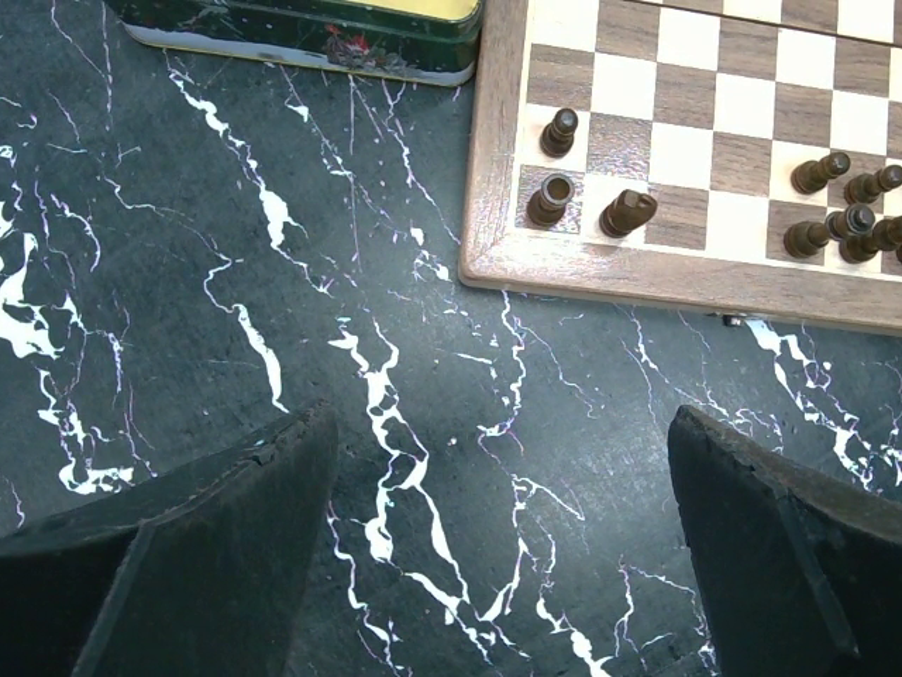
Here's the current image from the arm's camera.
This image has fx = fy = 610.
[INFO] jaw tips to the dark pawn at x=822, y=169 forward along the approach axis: 16.0cm
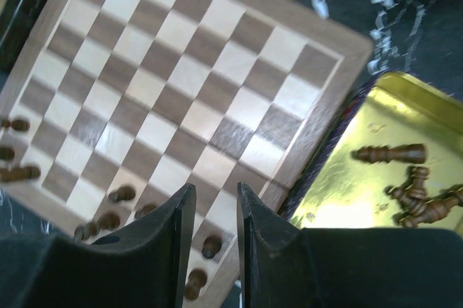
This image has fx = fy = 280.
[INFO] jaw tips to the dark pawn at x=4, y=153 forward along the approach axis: 9.1cm
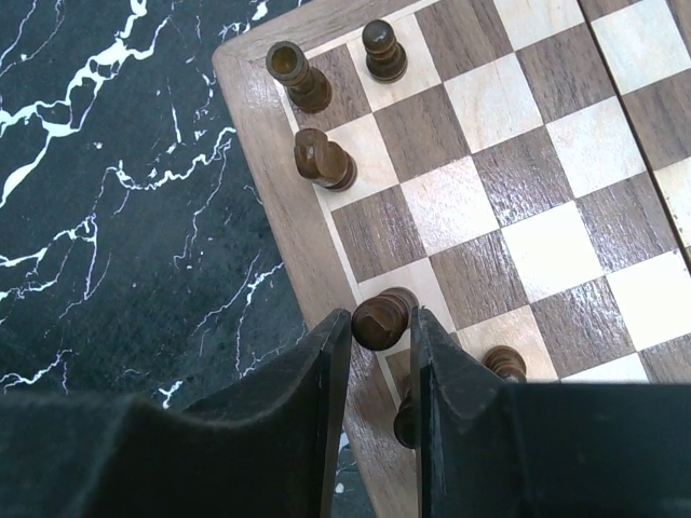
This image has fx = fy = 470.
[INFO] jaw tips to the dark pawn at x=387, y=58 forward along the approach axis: 8.3cm
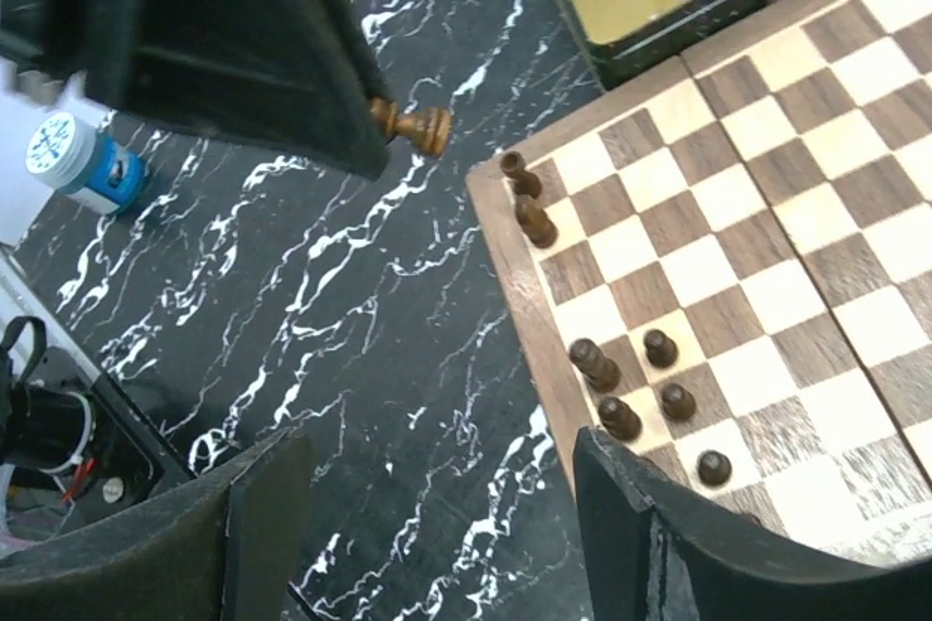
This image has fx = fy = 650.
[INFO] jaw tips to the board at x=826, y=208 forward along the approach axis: 17.3cm
